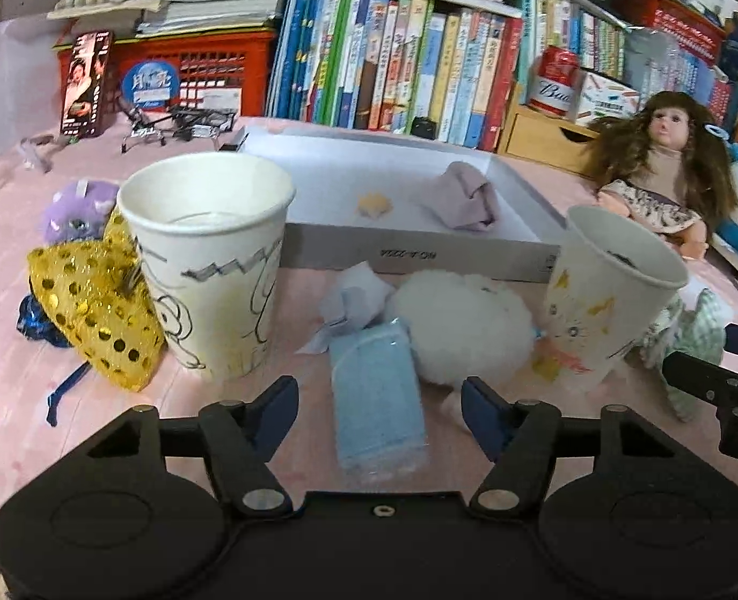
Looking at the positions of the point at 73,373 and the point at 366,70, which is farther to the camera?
the point at 366,70

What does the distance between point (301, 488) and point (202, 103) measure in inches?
22.09

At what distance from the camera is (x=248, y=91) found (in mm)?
503

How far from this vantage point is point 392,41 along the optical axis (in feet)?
1.685

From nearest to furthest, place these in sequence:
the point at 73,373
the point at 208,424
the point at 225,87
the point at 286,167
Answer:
the point at 208,424 → the point at 73,373 → the point at 286,167 → the point at 225,87

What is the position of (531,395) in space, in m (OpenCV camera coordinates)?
(0.089, 0.053, 0.205)

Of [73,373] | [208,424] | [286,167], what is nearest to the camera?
[208,424]

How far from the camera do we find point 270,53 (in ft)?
1.591

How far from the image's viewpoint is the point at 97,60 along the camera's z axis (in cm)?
39.9

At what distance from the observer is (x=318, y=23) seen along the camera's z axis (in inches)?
18.45

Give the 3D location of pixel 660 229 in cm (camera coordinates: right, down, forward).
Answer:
(38.7, -9.1, 42.5)

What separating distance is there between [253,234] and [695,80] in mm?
859

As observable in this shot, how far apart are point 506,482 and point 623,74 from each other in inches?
30.89

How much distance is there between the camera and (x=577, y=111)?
54.0 cm

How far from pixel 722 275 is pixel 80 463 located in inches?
25.86

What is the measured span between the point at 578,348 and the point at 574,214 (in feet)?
0.235

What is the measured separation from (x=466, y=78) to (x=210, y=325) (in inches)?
22.75

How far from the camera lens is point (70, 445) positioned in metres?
0.135

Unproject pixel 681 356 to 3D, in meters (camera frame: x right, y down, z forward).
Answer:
(0.165, 0.032, 0.164)

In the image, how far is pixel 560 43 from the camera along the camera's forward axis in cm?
52.2

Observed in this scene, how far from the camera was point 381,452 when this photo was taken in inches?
5.87

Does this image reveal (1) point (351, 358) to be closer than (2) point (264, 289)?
No

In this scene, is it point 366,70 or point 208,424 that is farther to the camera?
point 366,70
